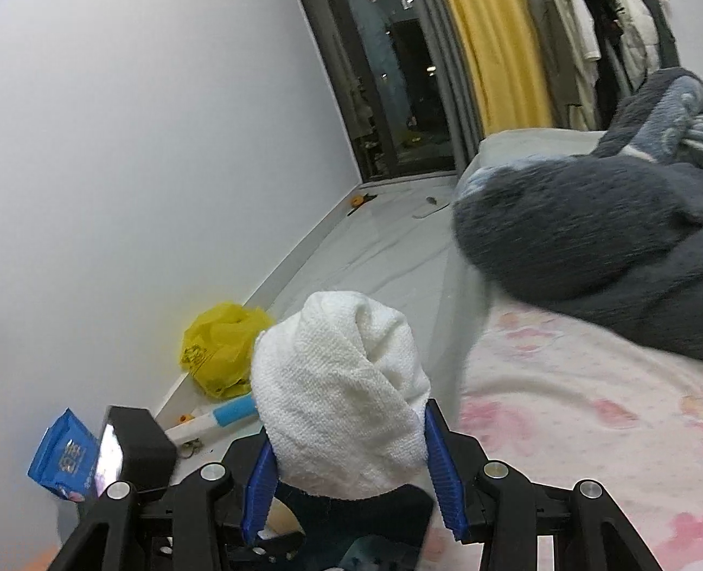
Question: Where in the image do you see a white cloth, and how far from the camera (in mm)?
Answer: (339, 388), 94 mm

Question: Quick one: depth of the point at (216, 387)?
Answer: 890 mm

